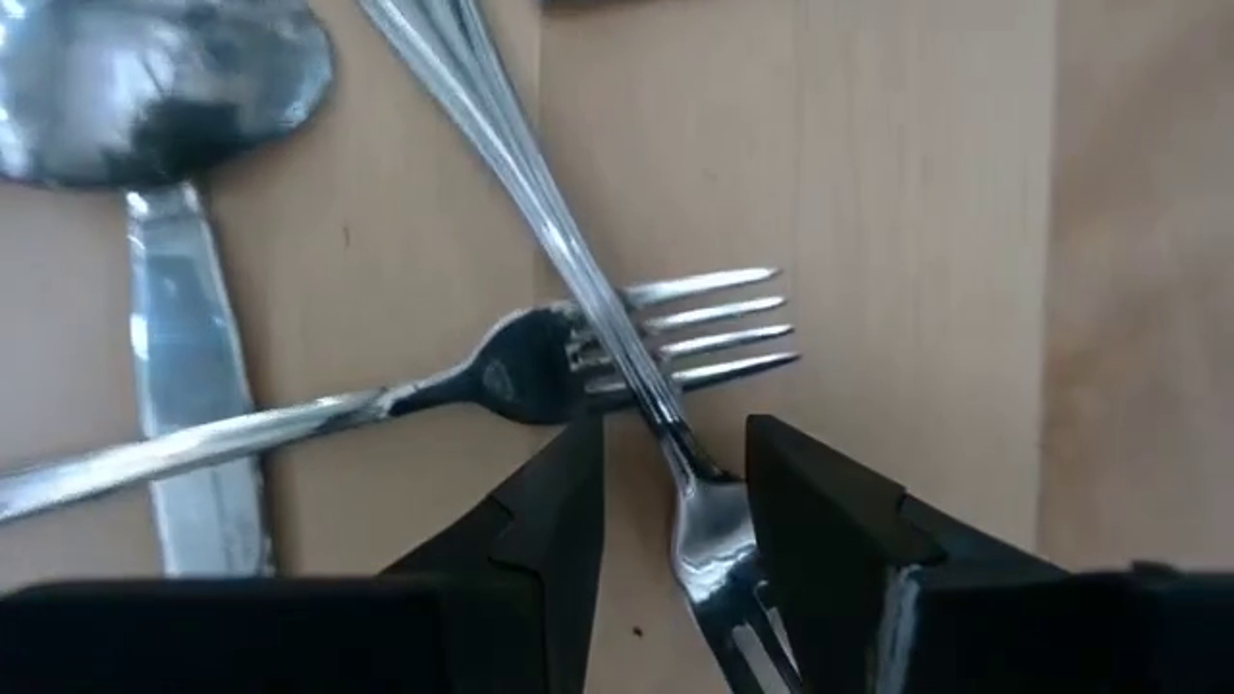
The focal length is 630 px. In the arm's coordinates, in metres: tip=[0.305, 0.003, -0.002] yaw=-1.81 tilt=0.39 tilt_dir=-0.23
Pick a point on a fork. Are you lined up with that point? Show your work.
Fork: at (533, 374)
Spot straight below the gripper: (673, 452)
Gap right in the picture ≈ -0.025 m
Gap up in the picture ≈ 0.013 m
Picture right, in the arm's axes = (cos(yaw), sin(yaw)) = (cos(-1.81), sin(-1.81)) = (-0.237, -0.972)
Picture up, in the arm's axes = (-sin(yaw), cos(yaw)) = (0.972, -0.237)
Move = gap right × picture right + gap up × picture up = -0.025 × (-0.237, -0.972) + 0.013 × (0.972, -0.237) = (0.019, 0.021) m
New position = tip + move = (0.305, 0.003) + (0.019, 0.021) = (0.324, 0.024) m
Distance to move = √(0.019² + 0.021²) = 0.028 m
Lined up (within 0.02 m)? 0.028 ≥ 0.02, so no
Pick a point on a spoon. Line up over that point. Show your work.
Spoon: at (151, 85)
Spot straight below the gripper: (673, 452)
Gap right in the picture ≈ -0.088 m
Gap up in the picture ≈ 0.062 m
Picture right, in the arm's axes = (cos(yaw), sin(yaw)) = (cos(-1.81), sin(-1.81)) = (-0.237, -0.972)
Picture up, in the arm's axes = (-sin(yaw), cos(yaw)) = (0.972, -0.237)
Move = gap right × picture right + gap up × picture up = -0.088 × (-0.237, -0.972) + 0.062 × (0.972, -0.237) = (0.081, 0.071) m
New position = tip + move = (0.305, 0.003) + (0.081, 0.071) = (0.386, 0.074) m
Distance to move = √(0.081² + 0.071²) = 0.108 m
Lined up before the move (within 0.02 m)? 0.108 ≥ 0.02, so no
